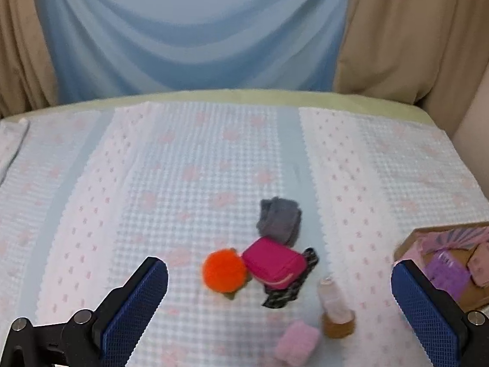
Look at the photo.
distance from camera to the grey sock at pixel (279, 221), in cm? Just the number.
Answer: 45
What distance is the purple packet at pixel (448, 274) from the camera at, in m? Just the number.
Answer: 0.42
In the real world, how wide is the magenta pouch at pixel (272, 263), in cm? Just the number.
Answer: 9
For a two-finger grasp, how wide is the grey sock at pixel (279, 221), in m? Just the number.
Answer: 0.07
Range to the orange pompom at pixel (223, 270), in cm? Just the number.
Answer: 40
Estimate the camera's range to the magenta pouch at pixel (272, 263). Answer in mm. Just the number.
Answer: 407
